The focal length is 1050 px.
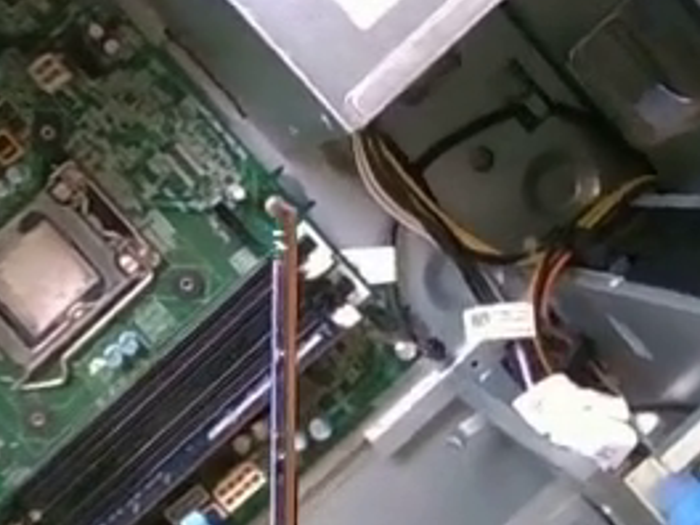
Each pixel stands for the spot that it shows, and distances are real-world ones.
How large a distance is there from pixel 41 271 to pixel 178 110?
0.077 m

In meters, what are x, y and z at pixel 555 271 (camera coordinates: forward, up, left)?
(0.366, -0.003, -0.068)

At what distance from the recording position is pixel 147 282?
37.8 centimetres

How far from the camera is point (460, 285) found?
41.7cm

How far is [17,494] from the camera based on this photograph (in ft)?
1.224

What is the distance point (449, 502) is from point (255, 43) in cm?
23.6

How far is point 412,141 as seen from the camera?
40.3cm

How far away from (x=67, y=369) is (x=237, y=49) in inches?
5.97

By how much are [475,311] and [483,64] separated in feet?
0.316

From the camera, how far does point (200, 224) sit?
1.257 ft

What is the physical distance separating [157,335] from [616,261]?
0.161 m

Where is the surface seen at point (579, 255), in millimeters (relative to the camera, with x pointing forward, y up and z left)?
(357, 2, -74)

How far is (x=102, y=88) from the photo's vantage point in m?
0.373

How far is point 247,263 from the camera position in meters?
0.387

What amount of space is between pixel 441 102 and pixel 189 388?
0.469 feet

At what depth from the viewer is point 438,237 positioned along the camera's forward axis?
397 mm

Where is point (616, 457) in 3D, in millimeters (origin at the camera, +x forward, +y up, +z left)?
(288, -51, -69)

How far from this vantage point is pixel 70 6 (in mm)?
370
